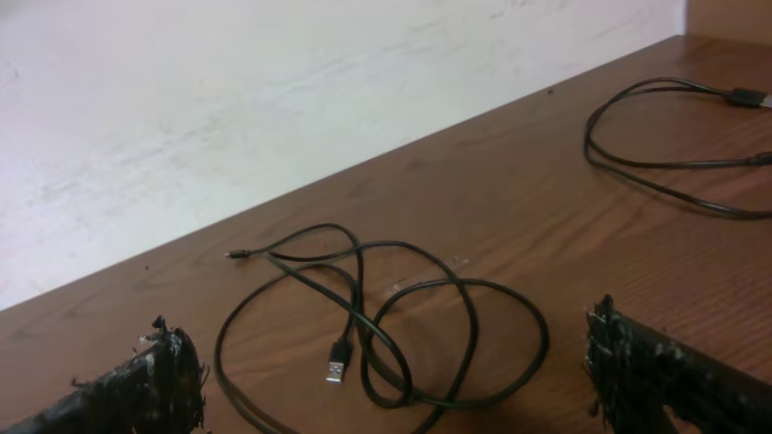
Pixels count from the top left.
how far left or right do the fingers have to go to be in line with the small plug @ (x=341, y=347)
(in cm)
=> left by 3.4 centimeters
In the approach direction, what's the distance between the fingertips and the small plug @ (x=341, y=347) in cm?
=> about 17.4 centimeters
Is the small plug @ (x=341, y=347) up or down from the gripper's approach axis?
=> down
